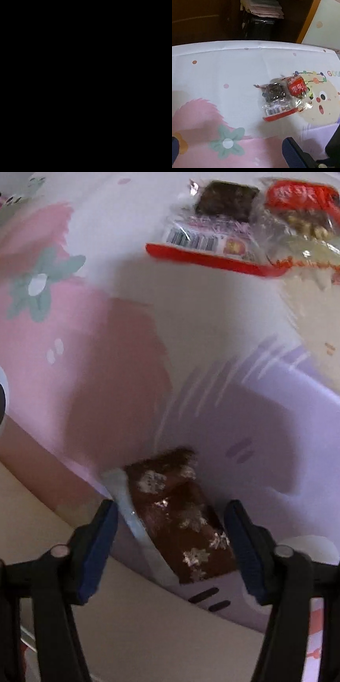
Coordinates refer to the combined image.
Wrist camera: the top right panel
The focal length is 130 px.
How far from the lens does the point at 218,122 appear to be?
257 mm

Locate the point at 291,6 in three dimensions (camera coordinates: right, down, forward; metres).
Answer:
(0.277, -0.548, 0.813)

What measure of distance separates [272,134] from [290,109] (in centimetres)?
7.5

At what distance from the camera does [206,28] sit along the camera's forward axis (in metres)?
1.325

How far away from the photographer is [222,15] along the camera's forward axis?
1.244m

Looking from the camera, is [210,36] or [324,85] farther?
[210,36]

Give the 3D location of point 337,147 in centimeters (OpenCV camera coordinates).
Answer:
(9.7, 6.6, 11.9)

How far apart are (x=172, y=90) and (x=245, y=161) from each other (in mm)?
234

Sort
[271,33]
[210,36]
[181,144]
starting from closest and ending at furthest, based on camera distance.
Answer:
[181,144] → [271,33] → [210,36]

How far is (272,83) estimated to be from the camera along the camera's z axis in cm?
30.5

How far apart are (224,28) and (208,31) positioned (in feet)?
0.590

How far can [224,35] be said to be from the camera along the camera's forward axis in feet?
4.437

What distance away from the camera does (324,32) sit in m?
0.842

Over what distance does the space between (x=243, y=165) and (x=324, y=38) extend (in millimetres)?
1007

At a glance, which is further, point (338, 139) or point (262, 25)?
point (262, 25)

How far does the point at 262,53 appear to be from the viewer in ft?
1.229

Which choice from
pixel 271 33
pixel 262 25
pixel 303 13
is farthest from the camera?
pixel 271 33

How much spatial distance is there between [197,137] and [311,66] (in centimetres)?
36.9

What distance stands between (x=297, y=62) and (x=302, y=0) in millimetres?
558

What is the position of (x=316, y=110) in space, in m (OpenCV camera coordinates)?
(0.158, 0.061, 0.314)

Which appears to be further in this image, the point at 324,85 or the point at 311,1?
the point at 311,1

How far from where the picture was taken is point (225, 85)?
0.304 meters

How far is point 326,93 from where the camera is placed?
1.140ft
